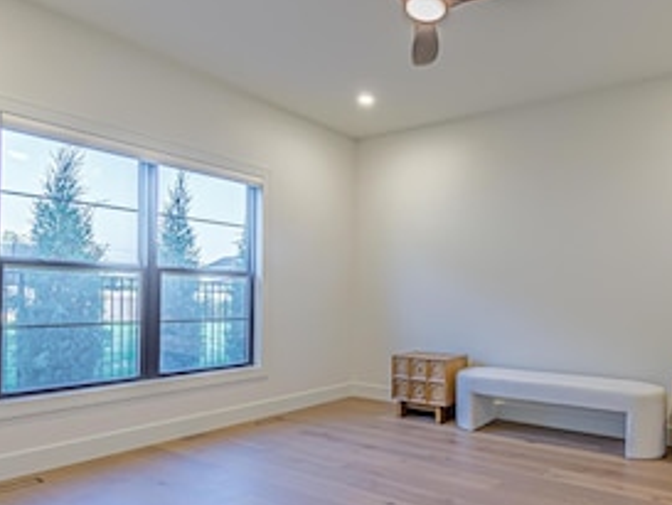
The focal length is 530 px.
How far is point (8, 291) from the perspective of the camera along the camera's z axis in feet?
11.3

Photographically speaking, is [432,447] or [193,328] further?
[193,328]

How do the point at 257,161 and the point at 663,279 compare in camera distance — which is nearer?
the point at 663,279

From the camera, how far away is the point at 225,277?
4571 mm

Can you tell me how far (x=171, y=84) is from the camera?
412 cm

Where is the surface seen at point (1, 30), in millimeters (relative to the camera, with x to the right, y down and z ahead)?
(-1773, -1206, 3411)

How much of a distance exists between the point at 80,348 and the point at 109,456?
28.4 inches

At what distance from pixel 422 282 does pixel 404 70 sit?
195cm

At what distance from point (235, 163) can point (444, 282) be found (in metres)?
2.05

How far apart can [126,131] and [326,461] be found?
253 centimetres

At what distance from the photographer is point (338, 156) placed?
5.45 meters

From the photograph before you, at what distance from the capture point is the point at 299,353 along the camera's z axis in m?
4.96

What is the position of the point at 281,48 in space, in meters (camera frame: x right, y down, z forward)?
(-0.28, -1.33, 3.71)

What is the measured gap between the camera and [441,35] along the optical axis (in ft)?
10.9

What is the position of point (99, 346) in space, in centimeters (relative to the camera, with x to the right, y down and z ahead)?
(-148, 64, 382)

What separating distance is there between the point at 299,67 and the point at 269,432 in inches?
107

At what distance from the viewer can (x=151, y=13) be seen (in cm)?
346

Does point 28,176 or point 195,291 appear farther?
point 195,291

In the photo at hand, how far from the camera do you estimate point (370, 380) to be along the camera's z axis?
530 centimetres

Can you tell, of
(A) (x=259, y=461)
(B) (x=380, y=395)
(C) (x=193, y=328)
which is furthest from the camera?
(B) (x=380, y=395)

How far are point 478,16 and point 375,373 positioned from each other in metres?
3.44

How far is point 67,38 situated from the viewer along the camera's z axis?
144 inches

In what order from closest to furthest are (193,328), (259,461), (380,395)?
1. (259,461)
2. (193,328)
3. (380,395)
